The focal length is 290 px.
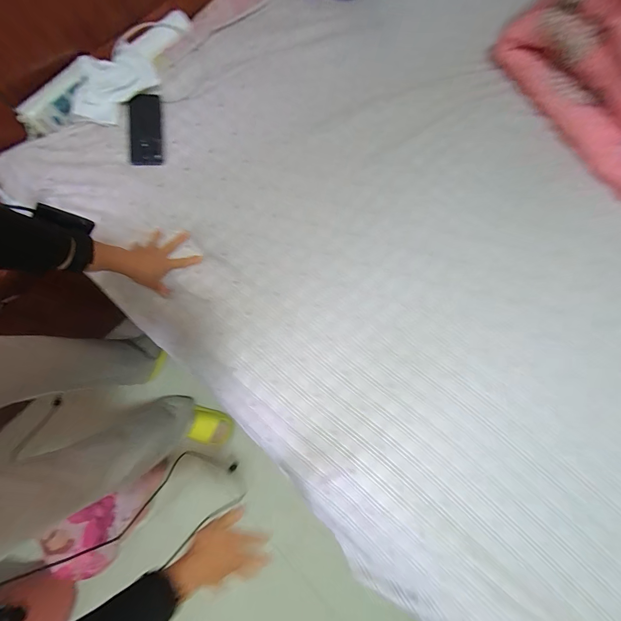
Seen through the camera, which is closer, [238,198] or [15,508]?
[15,508]

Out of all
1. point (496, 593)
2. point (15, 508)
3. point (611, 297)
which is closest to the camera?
point (15, 508)

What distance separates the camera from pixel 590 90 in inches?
24.76

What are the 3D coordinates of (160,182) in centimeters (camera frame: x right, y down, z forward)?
(-33.6, -28.6, 63.7)

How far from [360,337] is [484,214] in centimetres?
37.7

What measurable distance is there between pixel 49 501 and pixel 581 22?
126.4 cm

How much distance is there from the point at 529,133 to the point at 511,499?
755 millimetres

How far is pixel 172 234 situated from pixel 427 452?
2.193 feet

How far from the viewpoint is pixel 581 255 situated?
58.0 centimetres

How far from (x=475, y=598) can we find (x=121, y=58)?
1231 millimetres

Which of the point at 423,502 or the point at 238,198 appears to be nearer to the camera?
the point at 423,502

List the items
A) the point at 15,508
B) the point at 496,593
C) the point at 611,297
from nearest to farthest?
the point at 15,508 < the point at 496,593 < the point at 611,297

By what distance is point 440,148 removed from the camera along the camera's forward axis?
2.135 feet

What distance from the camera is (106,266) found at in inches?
18.17

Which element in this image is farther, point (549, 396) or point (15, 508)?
point (549, 396)

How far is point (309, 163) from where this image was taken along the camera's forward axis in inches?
25.75

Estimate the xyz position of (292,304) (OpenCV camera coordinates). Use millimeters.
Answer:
(-36, -12, 580)

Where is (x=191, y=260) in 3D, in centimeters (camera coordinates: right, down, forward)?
(-25.3, -10.7, 60.4)

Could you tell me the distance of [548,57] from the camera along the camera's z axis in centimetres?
61.1

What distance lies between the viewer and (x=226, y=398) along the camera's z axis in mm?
584

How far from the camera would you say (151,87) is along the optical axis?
65.3cm

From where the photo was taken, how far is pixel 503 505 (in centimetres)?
48.2

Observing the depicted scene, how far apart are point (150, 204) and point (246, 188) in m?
0.211
